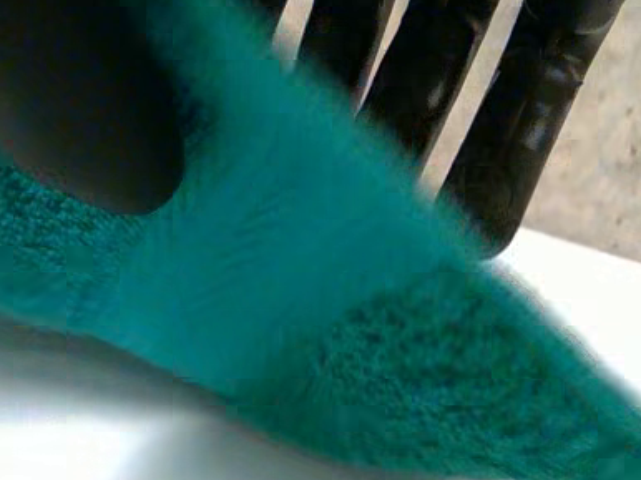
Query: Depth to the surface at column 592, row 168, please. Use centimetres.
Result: Roughly 48.3 centimetres from the viewpoint.
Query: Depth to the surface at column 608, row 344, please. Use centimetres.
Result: Roughly 28.8 centimetres from the viewpoint.
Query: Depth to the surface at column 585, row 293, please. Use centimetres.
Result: Roughly 36.4 centimetres from the viewpoint.
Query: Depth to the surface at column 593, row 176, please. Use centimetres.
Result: Roughly 48.3 centimetres from the viewpoint.
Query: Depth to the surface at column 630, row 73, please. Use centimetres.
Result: Roughly 46.2 centimetres from the viewpoint.
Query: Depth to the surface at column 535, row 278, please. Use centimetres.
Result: Roughly 37.2 centimetres from the viewpoint.
